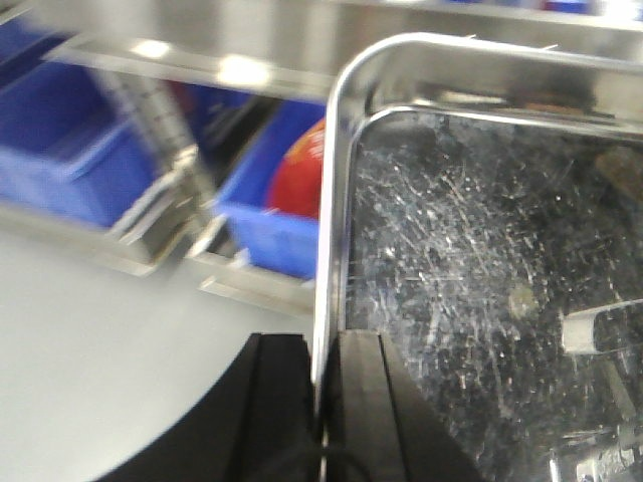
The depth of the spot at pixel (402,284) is 15.0 centimeters.
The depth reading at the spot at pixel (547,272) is 16.1 centimeters.
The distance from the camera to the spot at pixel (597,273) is 17.5 centimeters.
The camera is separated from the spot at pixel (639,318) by 17.8 centimeters.
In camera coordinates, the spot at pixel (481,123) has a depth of 18.8 centimeters.
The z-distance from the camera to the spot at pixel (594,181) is 18.5 centimeters.
